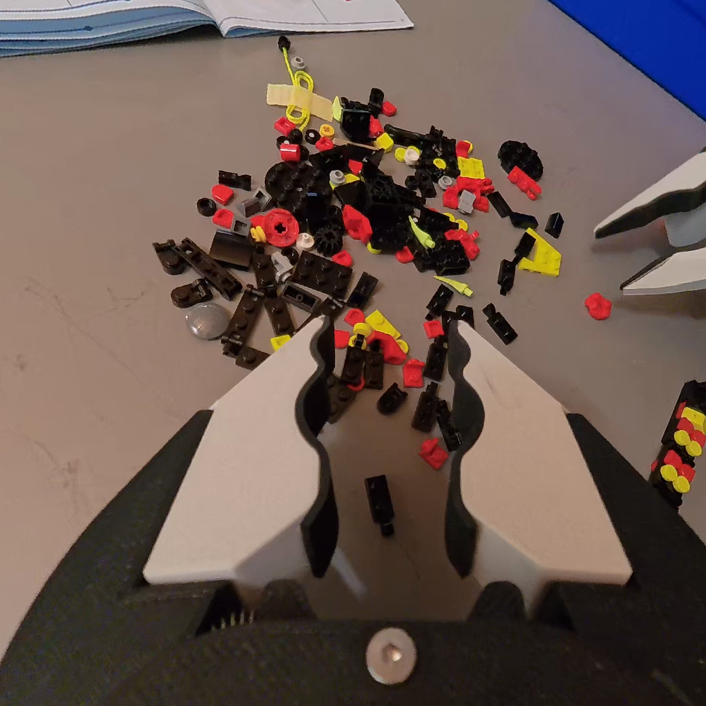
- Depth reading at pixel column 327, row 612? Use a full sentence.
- In camera coordinates, pixel column 327, row 612 has a depth of 14.3 cm.
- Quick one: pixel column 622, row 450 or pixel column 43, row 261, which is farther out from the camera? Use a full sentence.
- Measured from the camera, the farther of pixel column 43, row 261 and pixel column 622, row 450 is pixel column 622, row 450.
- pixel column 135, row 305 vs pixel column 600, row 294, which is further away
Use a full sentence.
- Of pixel column 135, row 305 and pixel column 600, row 294, the more distant from the viewpoint is pixel column 600, row 294.
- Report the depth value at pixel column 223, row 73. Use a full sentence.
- In this image, the depth of pixel column 223, row 73 is roughly 23.3 cm.
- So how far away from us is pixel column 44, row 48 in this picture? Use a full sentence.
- In camera coordinates, pixel column 44, row 48 has a depth of 20.8 cm.
